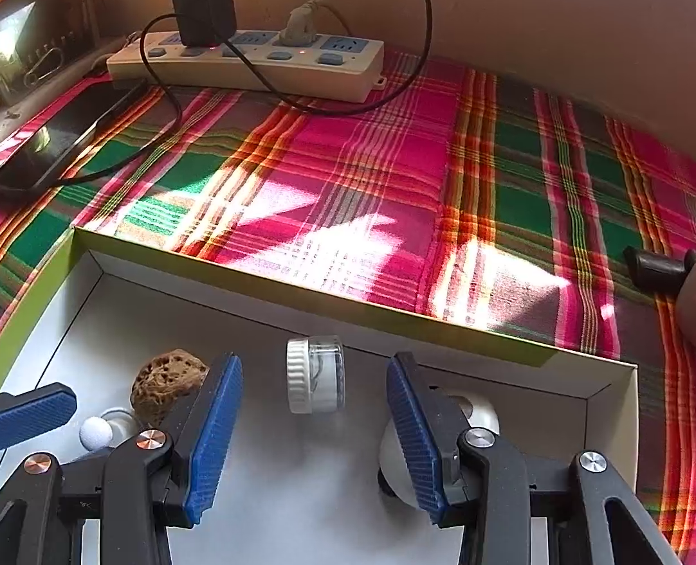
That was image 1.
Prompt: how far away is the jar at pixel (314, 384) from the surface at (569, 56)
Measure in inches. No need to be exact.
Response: 14 inches.

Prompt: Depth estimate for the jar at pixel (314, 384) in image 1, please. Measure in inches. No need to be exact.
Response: 5 inches.

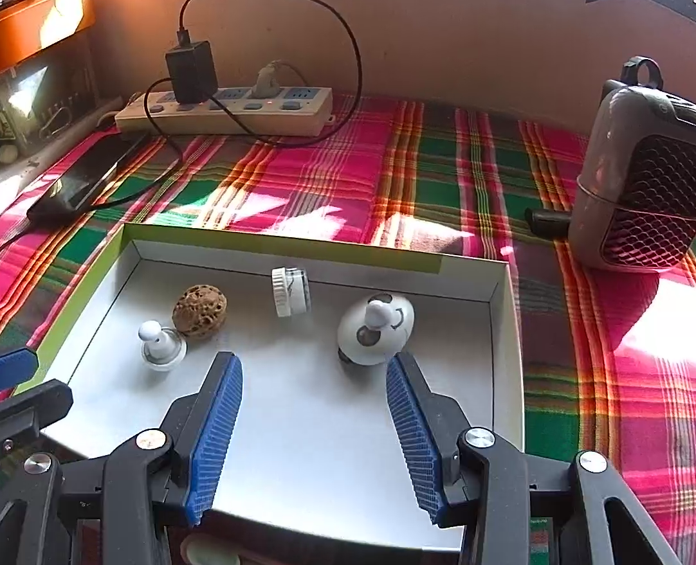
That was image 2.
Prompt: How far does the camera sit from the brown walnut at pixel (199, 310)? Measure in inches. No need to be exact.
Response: 8 inches.

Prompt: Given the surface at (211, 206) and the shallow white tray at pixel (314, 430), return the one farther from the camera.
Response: The surface at (211, 206).

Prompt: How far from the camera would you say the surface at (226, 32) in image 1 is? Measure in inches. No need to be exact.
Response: 11 inches.

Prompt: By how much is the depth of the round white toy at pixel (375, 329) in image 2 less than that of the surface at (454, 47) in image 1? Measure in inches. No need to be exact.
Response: 5 inches.

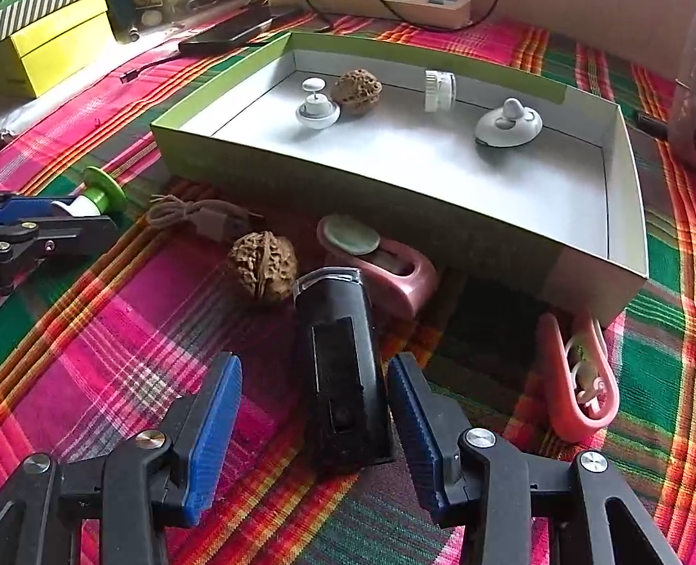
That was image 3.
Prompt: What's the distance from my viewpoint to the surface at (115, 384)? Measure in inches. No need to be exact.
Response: 5 inches.

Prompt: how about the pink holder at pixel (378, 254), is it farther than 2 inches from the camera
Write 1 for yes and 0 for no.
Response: 1

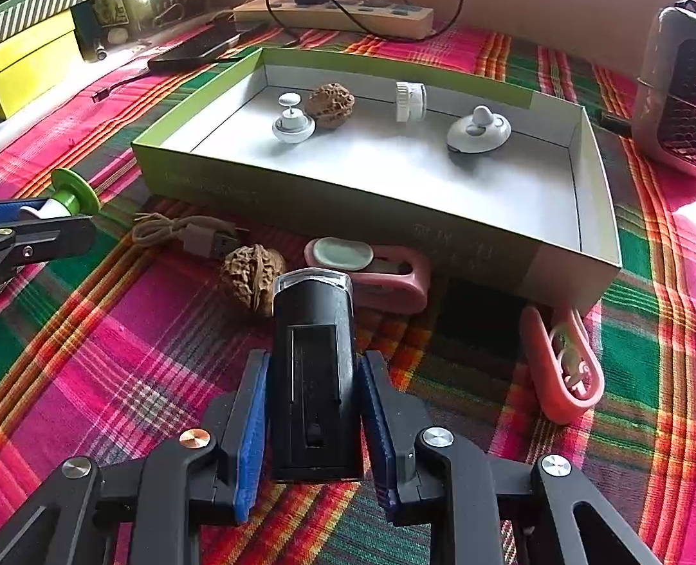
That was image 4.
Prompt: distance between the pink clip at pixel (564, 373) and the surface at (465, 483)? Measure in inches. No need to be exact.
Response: 3 inches.

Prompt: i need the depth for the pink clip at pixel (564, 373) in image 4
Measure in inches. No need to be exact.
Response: 5 inches.

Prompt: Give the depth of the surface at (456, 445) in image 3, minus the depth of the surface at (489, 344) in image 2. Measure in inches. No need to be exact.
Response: -5 inches.

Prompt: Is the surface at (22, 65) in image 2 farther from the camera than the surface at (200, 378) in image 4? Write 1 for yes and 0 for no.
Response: 1

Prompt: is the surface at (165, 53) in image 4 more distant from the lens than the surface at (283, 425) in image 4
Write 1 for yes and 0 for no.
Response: 1

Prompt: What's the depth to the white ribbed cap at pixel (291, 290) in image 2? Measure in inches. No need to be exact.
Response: 8 inches.

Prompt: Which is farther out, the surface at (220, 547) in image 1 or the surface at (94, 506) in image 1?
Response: The surface at (220, 547) in image 1.

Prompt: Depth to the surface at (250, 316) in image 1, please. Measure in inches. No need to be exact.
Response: 6 inches.

